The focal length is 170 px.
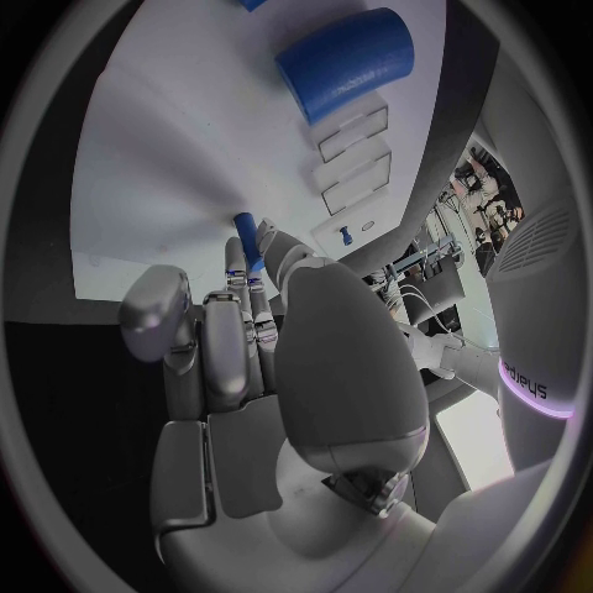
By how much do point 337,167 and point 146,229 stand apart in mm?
159

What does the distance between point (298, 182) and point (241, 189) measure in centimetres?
5.0

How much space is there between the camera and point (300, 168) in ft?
0.397

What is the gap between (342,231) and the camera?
0.726ft

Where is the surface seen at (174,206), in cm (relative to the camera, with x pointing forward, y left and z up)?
(10.1, 8.9, 5.4)

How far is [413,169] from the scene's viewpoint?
15.7cm

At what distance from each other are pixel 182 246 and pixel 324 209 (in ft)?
0.514

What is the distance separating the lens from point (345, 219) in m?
0.203

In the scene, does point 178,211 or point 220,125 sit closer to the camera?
point 220,125

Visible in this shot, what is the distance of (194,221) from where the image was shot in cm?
12.3

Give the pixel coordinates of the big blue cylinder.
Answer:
(345, 63)

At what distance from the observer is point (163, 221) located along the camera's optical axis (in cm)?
10.5

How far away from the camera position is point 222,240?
0.161 metres

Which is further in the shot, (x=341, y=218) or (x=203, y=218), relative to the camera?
(x=341, y=218)

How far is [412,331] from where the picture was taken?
33.6 cm

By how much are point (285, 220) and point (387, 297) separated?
5.487 ft

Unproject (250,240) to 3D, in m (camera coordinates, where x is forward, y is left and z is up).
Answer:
(0.130, 0.034, 0.036)

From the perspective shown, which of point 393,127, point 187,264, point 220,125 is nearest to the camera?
point 220,125
